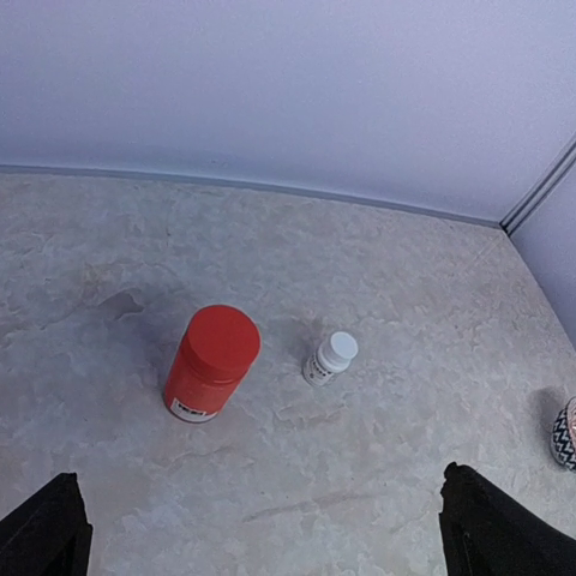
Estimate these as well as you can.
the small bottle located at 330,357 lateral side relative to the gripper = Right
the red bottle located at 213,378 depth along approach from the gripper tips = 16.2 cm
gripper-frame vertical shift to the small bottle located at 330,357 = Down 13.5 cm
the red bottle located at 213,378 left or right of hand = Left
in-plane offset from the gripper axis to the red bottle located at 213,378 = Left 3.1 cm, then down 8.9 cm
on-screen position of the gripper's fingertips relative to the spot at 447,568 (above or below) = Above
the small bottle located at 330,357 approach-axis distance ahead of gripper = 25.0 cm
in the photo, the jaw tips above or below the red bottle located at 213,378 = Below
